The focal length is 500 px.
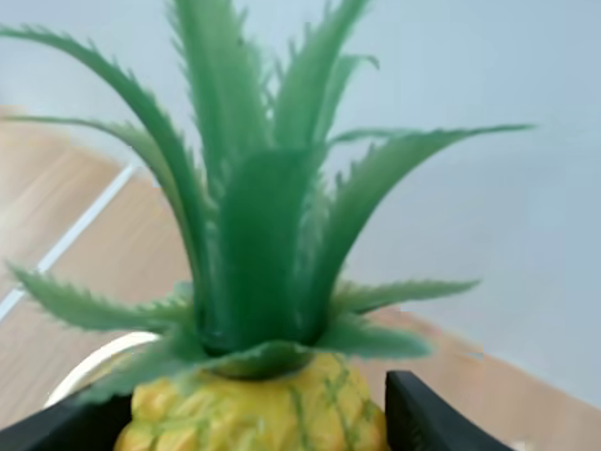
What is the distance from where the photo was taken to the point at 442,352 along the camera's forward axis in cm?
41.8

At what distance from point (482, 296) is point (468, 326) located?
0.05 meters

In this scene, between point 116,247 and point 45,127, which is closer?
point 116,247

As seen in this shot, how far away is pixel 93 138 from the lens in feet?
1.79

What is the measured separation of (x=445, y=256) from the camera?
1.228 ft

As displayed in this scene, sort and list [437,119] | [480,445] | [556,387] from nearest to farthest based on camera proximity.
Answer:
[480,445], [437,119], [556,387]

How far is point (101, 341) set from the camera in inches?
16.94

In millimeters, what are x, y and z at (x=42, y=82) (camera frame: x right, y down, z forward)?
(-264, -146, 529)

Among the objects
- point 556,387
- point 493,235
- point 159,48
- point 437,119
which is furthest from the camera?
point 556,387

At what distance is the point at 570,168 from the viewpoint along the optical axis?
24.4cm

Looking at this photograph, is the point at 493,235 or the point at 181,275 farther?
the point at 181,275

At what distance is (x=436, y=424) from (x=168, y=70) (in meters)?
0.35

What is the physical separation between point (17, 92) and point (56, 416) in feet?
1.98

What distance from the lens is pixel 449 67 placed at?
0.24 m

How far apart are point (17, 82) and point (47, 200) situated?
157 mm

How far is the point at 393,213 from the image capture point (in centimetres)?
36.6

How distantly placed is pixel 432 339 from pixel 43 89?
470mm

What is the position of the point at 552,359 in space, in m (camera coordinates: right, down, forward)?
(0.212, 0.113, 0.404)

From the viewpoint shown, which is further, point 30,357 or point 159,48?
point 30,357

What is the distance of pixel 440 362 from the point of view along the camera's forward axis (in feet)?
1.36

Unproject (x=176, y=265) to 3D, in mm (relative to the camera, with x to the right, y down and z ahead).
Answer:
(-114, 38, 467)

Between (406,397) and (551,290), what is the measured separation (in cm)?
27.5

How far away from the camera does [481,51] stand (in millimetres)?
221
